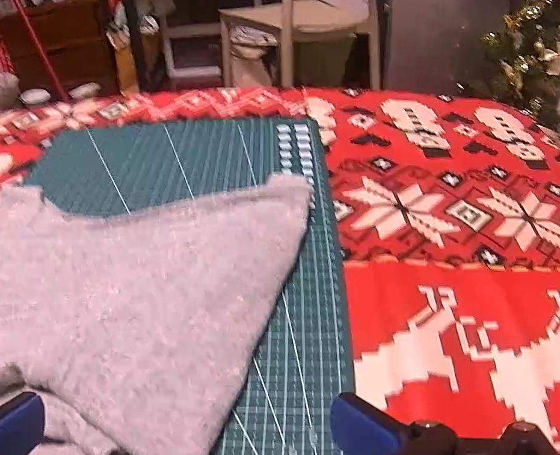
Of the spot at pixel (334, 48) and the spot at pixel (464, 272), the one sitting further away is the spot at pixel (334, 48).
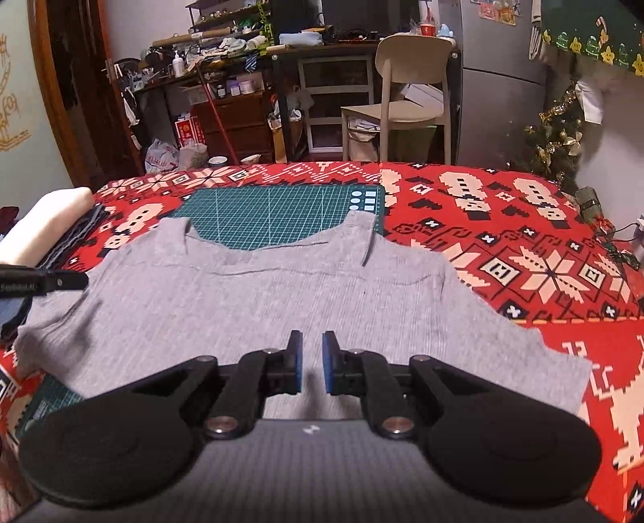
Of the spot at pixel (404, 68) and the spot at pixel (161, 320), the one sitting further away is the spot at pixel (404, 68).
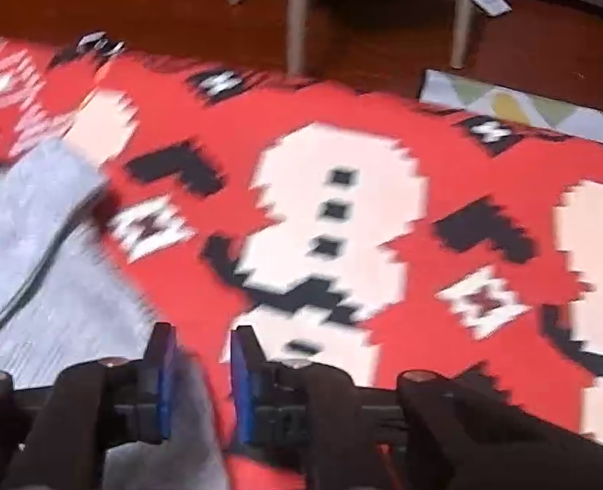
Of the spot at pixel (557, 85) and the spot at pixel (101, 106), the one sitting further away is the spot at pixel (557, 85).
